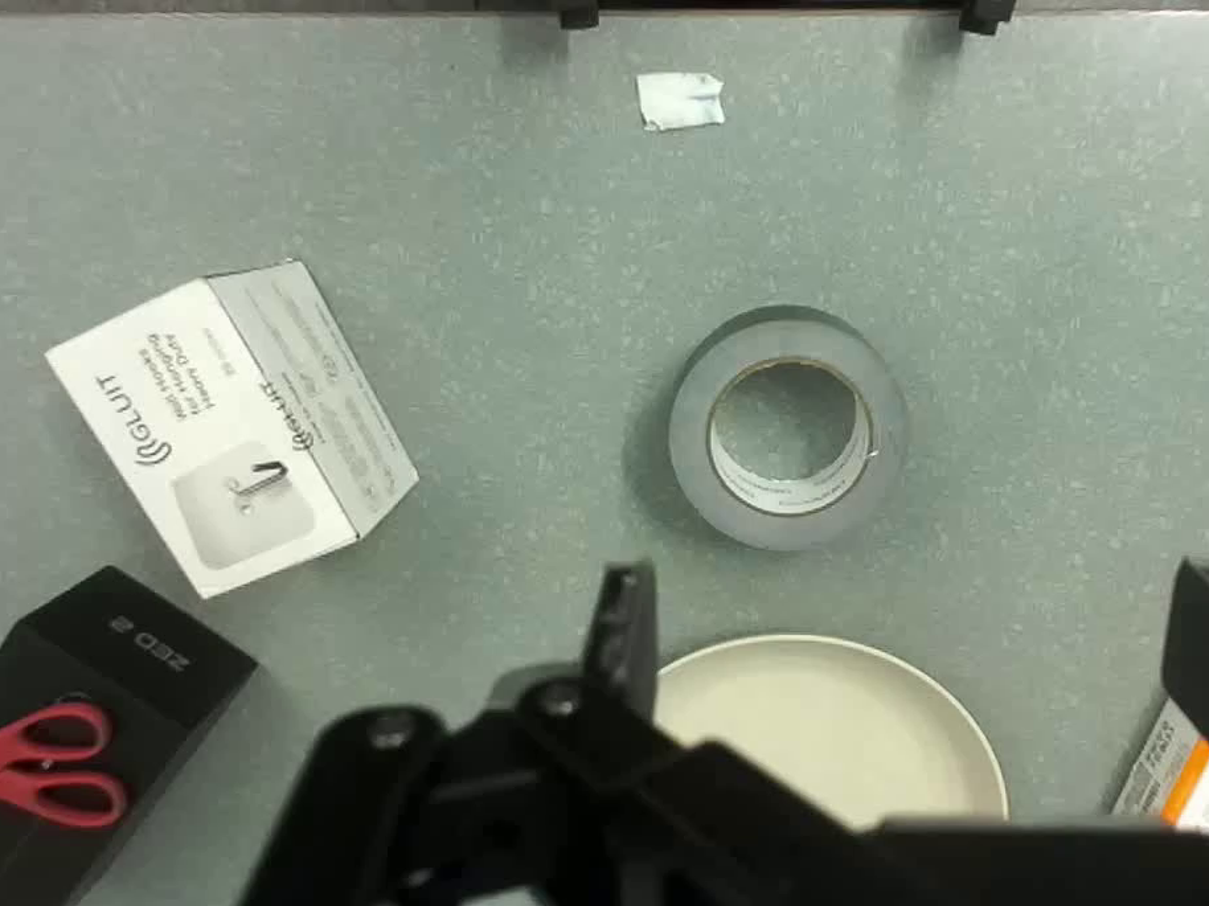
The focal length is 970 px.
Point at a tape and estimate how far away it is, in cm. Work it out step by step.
Position in the image: (777, 513)
Edge pixels: (681, 487), (886, 368)
Apparent size = √((886 - 681)² + (487 - 368)²) = 237 px
Actual size ≈ 11.5 cm
Depth = focal length · actual size / apparent size = 970 · 11.5 / 237 = 47.1 cm
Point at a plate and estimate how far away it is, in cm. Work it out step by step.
Position in the image: (812, 702)
Edge pixels: (694, 653), (1007, 809)
Apparent size = √((1007 - 694)² + (809 - 653)²) = 350 px
Actual size ≈ 21.1 cm
Depth = focal length · actual size / apparent size = 970 · 21.1 / 350 = 58.5 cm
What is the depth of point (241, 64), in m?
0.474
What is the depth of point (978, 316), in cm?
50.3
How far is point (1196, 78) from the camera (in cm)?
46.6
